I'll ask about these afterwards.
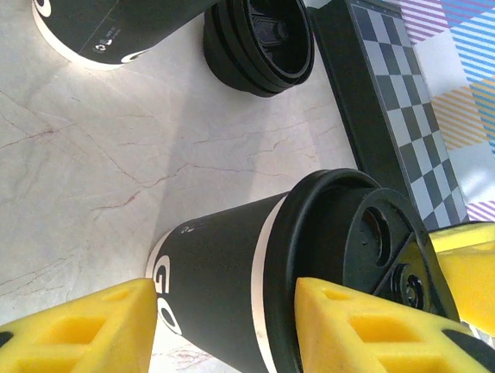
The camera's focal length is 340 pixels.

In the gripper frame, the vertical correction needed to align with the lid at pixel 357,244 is 0.4 inches up.
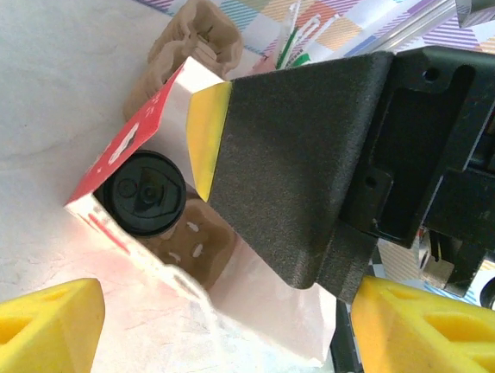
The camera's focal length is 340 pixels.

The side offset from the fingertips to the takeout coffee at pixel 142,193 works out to 3.1 inches left.
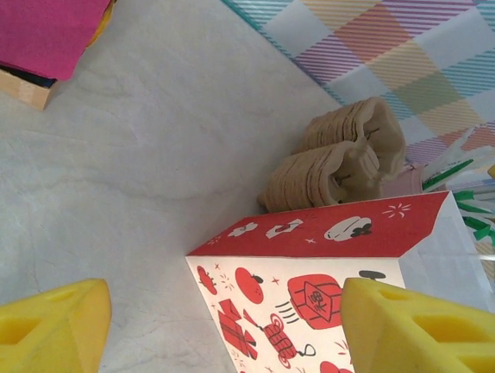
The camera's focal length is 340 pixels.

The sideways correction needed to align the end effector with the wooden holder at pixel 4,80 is 8.0 inches left.
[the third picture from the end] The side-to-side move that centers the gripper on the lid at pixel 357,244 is 1.5 inches right.
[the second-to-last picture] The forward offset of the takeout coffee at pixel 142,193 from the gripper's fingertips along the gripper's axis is 8.5 inches.
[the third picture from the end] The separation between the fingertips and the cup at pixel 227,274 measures 0.8 inches.
